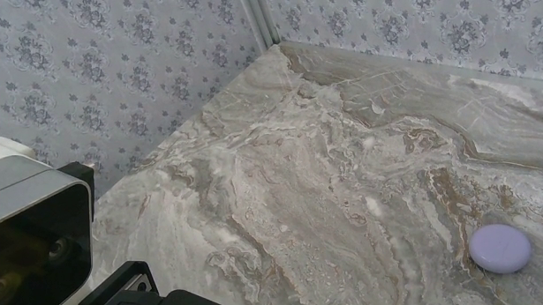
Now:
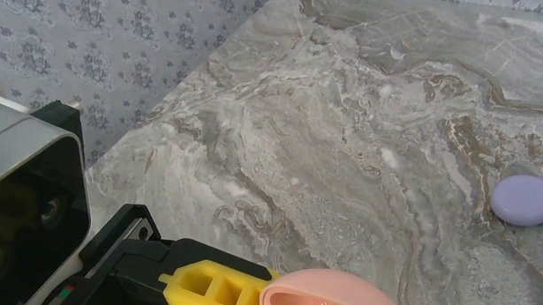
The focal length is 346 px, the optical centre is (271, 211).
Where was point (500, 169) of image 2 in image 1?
[476, 218]
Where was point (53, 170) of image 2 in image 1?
moved
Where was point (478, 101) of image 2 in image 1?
[454, 154]
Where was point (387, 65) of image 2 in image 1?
[369, 119]
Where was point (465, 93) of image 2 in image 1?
[441, 146]
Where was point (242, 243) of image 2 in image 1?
[233, 290]
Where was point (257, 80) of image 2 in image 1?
[248, 130]
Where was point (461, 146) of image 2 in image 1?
[440, 196]
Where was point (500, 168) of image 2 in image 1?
[476, 217]
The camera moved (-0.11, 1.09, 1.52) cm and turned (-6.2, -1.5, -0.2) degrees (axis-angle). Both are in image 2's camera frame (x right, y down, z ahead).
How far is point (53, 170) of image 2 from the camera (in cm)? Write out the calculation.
Match in image 1: it moved, so can't triangulate
Estimated depth ≈ 10.4 cm
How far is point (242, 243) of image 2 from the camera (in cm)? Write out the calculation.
Match in image 1: (233, 290)
Lens distortion: small
Without the rotation = (233, 290) rotated by (6.2, 1.5, 0.2) degrees = (243, 251)
Shift in y = 251 - 243 = 8 px, too small to triangulate
Estimated depth ≈ 40.8 cm
